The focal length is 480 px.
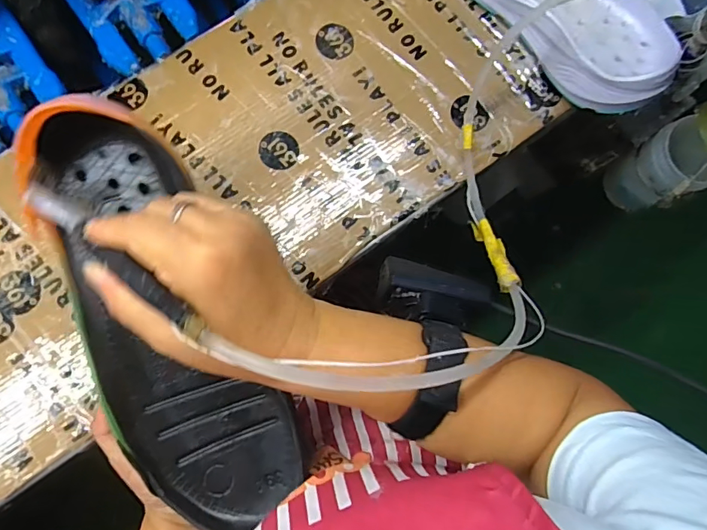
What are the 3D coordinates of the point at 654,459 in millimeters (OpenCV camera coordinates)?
(140, 90, 224)

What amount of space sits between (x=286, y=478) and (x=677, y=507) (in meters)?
0.21

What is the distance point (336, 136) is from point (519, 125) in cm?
15.9

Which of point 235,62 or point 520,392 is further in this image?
point 235,62

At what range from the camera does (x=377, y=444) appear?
13.06 inches

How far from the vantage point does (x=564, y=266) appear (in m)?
1.20

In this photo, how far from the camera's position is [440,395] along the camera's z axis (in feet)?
0.83

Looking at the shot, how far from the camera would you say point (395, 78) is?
1.377 feet

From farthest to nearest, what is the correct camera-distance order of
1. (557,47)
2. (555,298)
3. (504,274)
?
1. (555,298)
2. (557,47)
3. (504,274)

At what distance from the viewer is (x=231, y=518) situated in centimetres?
30.4

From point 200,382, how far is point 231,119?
0.724 feet

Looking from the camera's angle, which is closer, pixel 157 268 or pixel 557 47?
pixel 157 268

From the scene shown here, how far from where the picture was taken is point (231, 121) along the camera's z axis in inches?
15.89

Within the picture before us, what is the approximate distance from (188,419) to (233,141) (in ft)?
0.73

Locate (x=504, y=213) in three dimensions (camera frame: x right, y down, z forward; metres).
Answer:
(0.390, -0.134, 1.239)

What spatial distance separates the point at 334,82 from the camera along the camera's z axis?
415mm

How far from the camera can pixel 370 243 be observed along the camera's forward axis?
15.65 inches

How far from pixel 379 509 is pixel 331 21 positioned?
0.39 metres

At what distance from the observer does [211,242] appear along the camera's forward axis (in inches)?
8.10

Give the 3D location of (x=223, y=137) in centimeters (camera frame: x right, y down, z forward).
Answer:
(-10.9, -10.7, 40.2)

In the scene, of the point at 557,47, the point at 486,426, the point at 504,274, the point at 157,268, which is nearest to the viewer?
the point at 157,268

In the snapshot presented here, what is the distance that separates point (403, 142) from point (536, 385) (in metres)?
0.23
